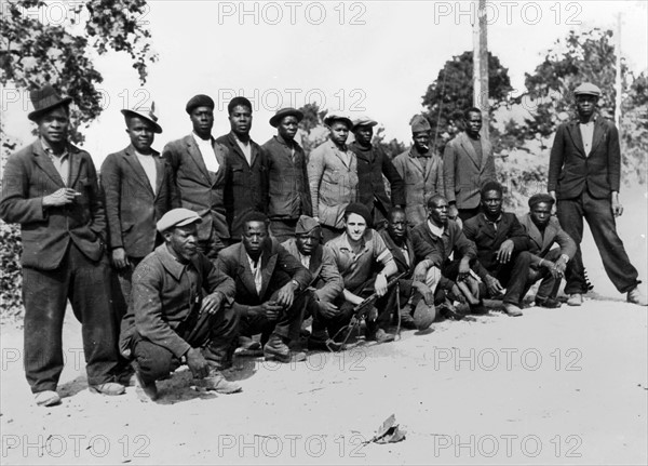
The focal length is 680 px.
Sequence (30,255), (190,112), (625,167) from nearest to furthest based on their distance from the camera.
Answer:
(30,255) → (190,112) → (625,167)

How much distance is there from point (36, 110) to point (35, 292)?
1.30 m

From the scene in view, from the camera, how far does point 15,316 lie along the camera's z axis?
9125 millimetres

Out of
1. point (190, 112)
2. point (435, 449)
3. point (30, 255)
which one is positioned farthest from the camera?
point (190, 112)

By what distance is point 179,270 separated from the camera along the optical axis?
16.1ft

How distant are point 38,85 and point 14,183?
12.6 feet

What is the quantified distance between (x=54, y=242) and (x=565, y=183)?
5.41 m

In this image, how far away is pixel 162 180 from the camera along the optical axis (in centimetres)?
547

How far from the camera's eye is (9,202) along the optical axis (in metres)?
4.76

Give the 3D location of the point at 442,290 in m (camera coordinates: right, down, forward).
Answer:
(1.19, 0.57, 6.78)

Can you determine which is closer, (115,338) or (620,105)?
(115,338)

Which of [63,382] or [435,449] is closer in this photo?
[435,449]

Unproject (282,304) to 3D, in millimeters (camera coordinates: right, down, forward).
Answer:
(-340, 583, 5527)

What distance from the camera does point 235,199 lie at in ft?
20.0

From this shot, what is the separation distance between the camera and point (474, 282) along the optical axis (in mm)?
6836

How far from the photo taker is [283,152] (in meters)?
6.47

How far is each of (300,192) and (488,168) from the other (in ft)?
7.43

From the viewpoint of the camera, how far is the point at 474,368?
17.9 ft

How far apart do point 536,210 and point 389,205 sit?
1.60 metres

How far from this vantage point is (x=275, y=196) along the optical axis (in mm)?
6469

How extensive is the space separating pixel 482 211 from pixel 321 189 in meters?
1.91

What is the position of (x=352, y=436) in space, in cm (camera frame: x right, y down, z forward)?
(18, 125, 414)

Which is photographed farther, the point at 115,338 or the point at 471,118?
the point at 471,118
